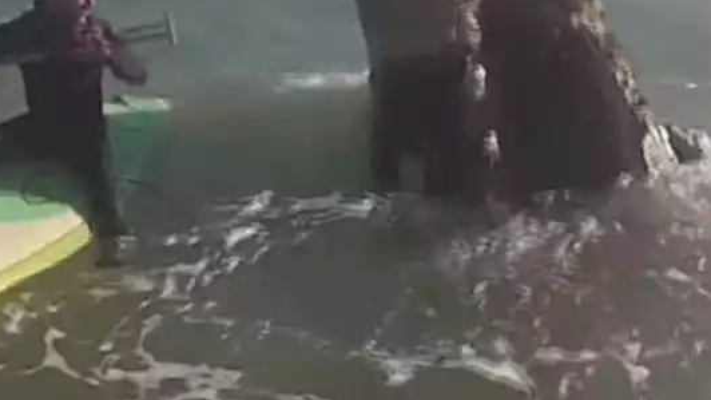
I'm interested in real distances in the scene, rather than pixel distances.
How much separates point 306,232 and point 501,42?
4.53 ft

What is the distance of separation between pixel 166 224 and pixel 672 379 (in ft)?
8.54

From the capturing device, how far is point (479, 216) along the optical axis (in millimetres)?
6733

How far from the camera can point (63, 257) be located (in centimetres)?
602

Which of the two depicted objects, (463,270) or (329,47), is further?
(329,47)

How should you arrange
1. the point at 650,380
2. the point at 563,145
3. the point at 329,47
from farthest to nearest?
the point at 329,47 → the point at 563,145 → the point at 650,380

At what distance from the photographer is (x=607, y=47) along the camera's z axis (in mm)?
6646

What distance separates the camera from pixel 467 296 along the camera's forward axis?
6.15 meters

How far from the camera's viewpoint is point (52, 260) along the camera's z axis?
19.5 feet

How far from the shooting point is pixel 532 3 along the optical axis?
643 cm

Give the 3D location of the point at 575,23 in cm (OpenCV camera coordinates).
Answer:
(108, -88, 651)

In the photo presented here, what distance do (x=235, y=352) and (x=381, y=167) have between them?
173 cm

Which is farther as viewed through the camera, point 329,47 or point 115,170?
point 329,47

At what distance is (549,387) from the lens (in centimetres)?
558

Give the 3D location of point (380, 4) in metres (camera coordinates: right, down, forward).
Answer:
(0.12, -0.97, 6.40)

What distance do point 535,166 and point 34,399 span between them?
292 cm

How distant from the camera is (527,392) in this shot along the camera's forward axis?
552 centimetres

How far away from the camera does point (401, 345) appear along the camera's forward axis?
577cm

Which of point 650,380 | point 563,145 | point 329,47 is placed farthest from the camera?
point 329,47

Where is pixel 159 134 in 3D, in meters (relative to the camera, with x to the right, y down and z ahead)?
(-1.13, -0.38, 7.32)

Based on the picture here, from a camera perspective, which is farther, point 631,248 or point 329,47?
point 329,47

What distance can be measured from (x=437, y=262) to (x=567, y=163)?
94cm

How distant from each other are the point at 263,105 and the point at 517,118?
2.26m
